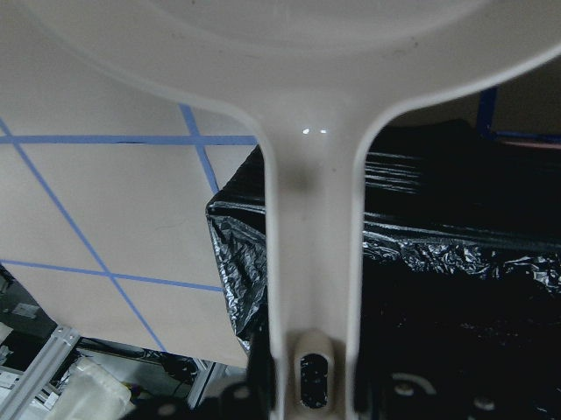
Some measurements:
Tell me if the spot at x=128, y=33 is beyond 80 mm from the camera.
Yes.
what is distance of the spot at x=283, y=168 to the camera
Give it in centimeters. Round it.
13 cm.
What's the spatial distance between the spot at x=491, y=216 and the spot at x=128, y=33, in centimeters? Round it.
20 cm.
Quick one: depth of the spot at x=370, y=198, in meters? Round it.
0.26 m.
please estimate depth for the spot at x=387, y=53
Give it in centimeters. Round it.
17 cm.
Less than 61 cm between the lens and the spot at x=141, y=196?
Yes.
